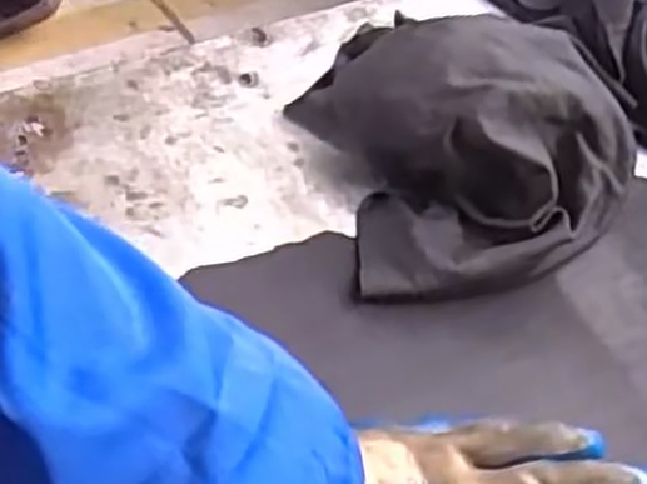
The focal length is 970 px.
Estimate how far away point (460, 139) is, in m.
0.461
